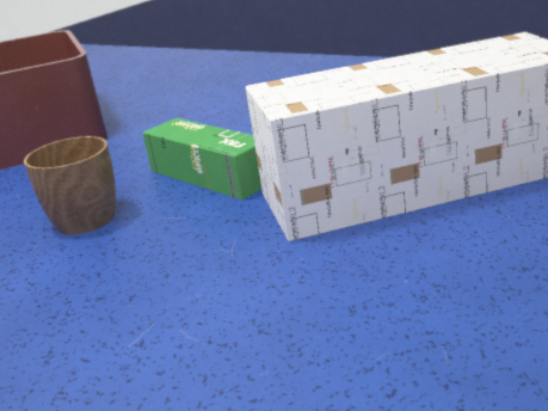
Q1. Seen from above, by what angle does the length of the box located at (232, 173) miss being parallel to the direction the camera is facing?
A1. about 42°

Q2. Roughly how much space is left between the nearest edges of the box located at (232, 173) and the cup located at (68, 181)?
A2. about 52 millimeters

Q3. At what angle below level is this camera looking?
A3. about 26°

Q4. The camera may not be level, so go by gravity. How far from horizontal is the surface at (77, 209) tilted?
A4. about 81°

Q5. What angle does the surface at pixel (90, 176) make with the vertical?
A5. about 2°

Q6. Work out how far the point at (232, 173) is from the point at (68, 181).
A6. about 113 millimeters

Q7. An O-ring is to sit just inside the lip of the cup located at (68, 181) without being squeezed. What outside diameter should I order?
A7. about 54 millimeters

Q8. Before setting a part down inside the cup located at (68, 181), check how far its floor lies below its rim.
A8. about 53 millimeters

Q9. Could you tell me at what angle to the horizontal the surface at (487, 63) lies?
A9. about 0°

